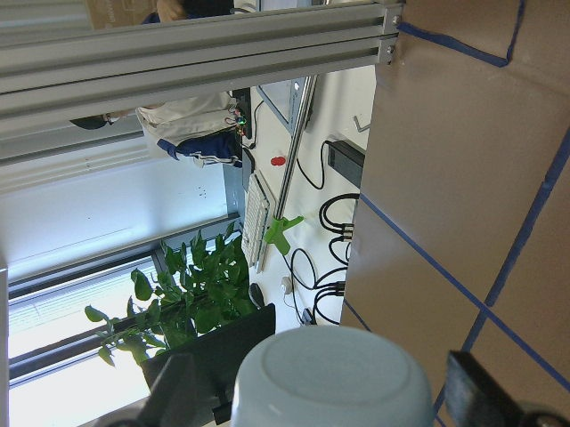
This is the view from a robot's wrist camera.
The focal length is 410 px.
Input: Is the separation between pixel (264, 406) and the camera under 23cm? Reply YES or NO.
Output: YES.
Input: Does pixel (422, 98) lie beyond 100cm of the camera? Reply YES or NO.
Output: NO.
Input: Is pixel (511, 374) less than 100cm from the camera? Reply YES or NO.
Output: YES.
Input: What depth does the camera see pixel (534, 346) at?
Output: Roughly 40.9cm.
